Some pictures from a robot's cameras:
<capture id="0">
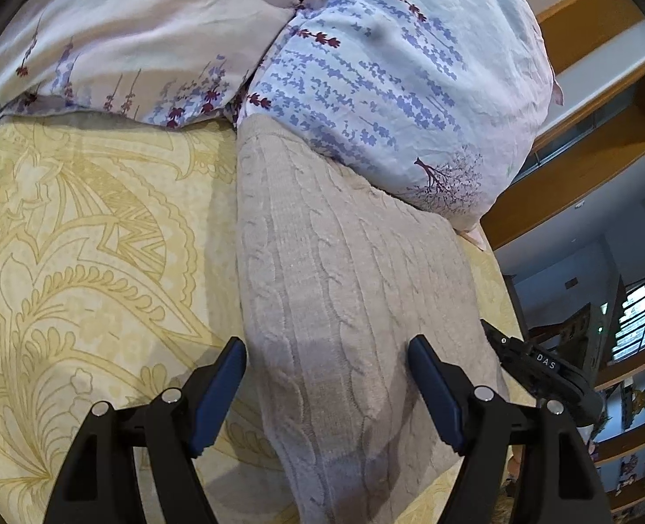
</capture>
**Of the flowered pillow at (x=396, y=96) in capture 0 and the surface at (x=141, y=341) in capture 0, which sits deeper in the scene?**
the flowered pillow at (x=396, y=96) in capture 0

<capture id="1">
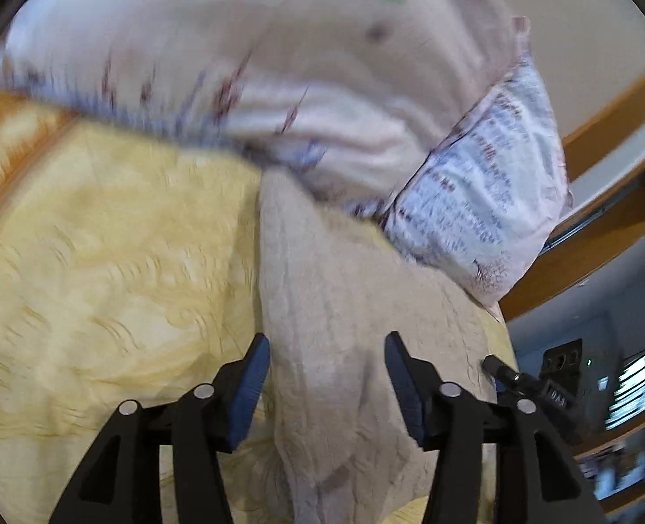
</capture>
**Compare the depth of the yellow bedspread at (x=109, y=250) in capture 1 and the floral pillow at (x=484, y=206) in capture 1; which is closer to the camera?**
the yellow bedspread

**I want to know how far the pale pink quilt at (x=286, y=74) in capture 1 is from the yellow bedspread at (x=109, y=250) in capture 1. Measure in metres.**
about 0.173 metres

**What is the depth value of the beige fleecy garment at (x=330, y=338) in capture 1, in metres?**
about 0.128 metres

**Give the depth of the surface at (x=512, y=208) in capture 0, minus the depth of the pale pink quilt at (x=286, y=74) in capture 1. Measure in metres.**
1.129 metres

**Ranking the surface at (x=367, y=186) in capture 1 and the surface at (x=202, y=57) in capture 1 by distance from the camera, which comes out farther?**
the surface at (x=367, y=186) in capture 1

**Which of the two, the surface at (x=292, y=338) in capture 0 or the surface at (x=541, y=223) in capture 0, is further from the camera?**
the surface at (x=541, y=223) in capture 0

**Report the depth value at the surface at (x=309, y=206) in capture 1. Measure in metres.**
about 0.187 metres

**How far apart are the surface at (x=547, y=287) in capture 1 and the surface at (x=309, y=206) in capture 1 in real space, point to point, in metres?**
about 1.790 metres

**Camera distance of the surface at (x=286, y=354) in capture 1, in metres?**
about 0.121 metres

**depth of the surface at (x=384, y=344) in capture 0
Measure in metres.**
about 0.107 metres

